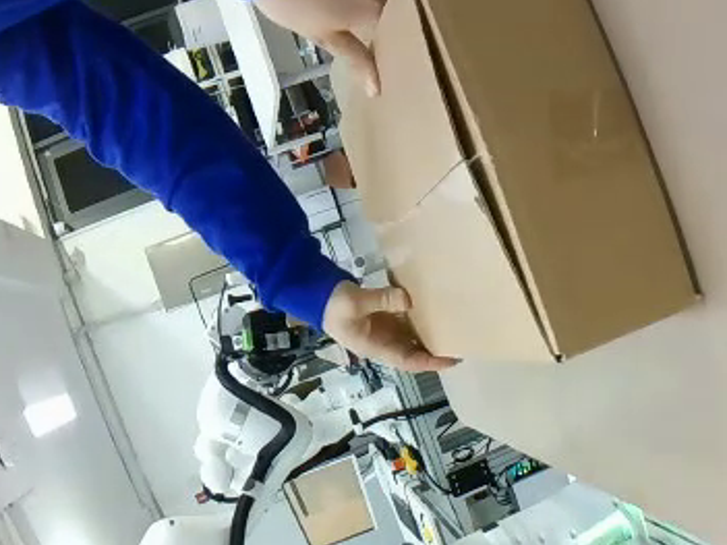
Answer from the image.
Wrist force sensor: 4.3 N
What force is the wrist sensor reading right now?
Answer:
4.3 N
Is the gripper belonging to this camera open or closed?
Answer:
I can't tell, because this camera's gripper isn't clearly visible in the picture.
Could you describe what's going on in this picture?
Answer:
A person in a blue long-sleeved top is holding a brown cardboard box with both hands against a pale surface. The view is tilted, and behind them is a lab-like room with a white robot arm, black cables, shelves and various equipment.
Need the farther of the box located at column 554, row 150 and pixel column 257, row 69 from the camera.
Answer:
pixel column 257, row 69
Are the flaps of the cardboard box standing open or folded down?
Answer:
The flaps are folded down, with a narrow gap along the edge.
